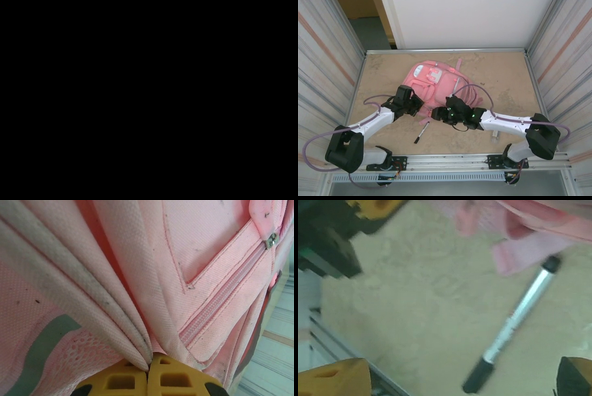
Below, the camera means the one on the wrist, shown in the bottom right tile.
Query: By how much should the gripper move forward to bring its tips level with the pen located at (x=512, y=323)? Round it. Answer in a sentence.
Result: Along the tool axis, the pen located at (x=512, y=323) sits beyond the tool tip by 5 inches.
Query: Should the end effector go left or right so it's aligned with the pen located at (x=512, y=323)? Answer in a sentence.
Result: Relative to the end effector, the pen located at (x=512, y=323) falls on the right.
